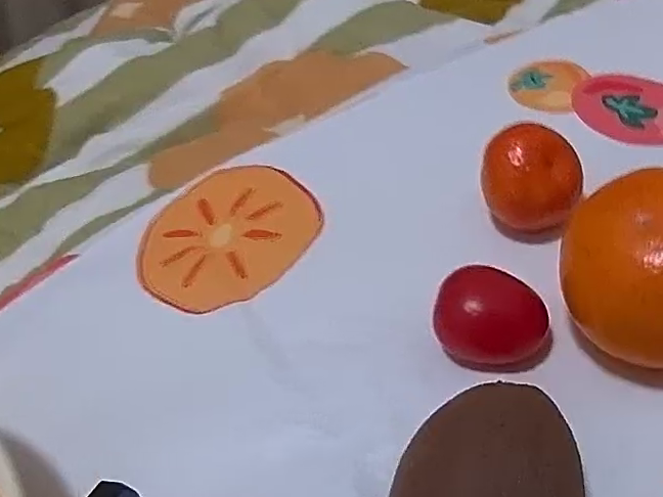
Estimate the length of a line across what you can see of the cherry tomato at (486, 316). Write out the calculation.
True span: about 3.5 cm
Opposite edges: (433, 316), (548, 316)
Span in the image = 548 - 433 = 115 px
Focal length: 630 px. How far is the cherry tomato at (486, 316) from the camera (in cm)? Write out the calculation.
Depth = focal length * true span / span in the image = 630 * 3.5 / 115 = 19.2 cm
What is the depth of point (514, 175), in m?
0.212
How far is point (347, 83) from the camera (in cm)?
61.8
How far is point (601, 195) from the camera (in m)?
0.177
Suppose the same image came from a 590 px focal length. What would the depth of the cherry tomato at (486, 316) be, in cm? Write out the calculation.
Depth = focal length * true span / span in the image = 590 * 3.5 / 115 = 18.0 cm
